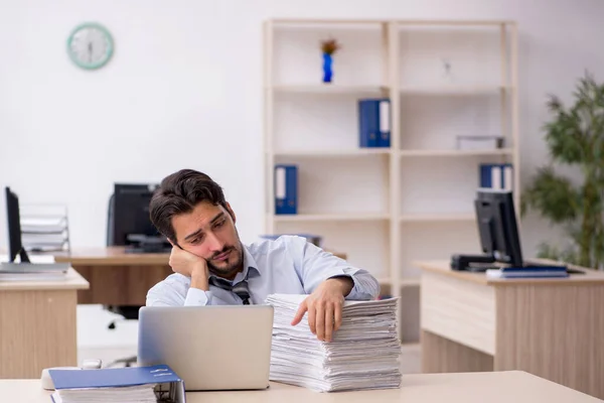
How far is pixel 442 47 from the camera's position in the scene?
680 centimetres

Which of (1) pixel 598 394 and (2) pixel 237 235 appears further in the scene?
(1) pixel 598 394

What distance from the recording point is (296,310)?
2117mm

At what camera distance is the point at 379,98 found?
670 cm

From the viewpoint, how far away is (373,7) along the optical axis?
22.2 feet

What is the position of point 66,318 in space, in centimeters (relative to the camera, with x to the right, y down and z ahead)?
(-97, 48, 383)

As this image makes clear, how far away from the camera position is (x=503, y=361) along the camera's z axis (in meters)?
4.16

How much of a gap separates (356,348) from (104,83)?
4.77 meters

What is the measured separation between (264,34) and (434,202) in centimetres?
173

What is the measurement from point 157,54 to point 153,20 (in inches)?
9.3

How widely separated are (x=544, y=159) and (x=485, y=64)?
32.7 inches

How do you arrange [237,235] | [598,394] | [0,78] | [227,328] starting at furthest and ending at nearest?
1. [0,78]
2. [598,394]
3. [237,235]
4. [227,328]

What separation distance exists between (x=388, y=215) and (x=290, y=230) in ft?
2.36

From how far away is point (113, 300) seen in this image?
207 inches

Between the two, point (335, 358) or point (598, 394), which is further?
point (598, 394)

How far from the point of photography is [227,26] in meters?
6.56

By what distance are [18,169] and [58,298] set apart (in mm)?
2757

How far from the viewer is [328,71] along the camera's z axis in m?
6.44

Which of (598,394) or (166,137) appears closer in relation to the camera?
(598,394)

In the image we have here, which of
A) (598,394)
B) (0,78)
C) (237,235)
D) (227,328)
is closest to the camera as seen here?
(227,328)

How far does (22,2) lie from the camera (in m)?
6.32

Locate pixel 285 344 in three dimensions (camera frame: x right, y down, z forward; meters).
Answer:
(-0.04, 0.33, 2.15)

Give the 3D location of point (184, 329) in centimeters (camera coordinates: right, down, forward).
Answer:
(-24, 27, 195)
